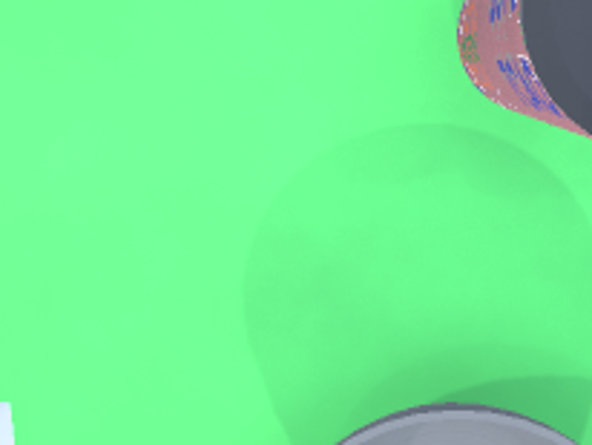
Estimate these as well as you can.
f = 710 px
(1) At what distance from the camera does the point at (148, 170) appear? Tell me briefly.
Solution: Looks like 0.265m.
(2) depth of the point at (541, 142)
Tell me briefly.
Solution: Roughly 0.242m from the viewpoint.
(3) How far is the point at (409, 24) from me, looking through this camera? Tell me briefly.
Solution: Somewhere near 0.241m.
(4) From where this photo was taken, how far away is the point at (90, 305)? Tell me briefly.
Solution: Maybe 0.279m.
(5) Between the point at (524, 150) and the point at (148, 170), how far is it? Tell me briefly.
Solution: Estimated: 0.136m.
(6) Let me check the distance from the point at (90, 305) to the point at (409, 24). Tell me briefly.
Solution: Best guess: 0.158m.
(7) How far away from the viewer does the point at (524, 150) sit? Tell me briefly.
Solution: 0.244m or so.
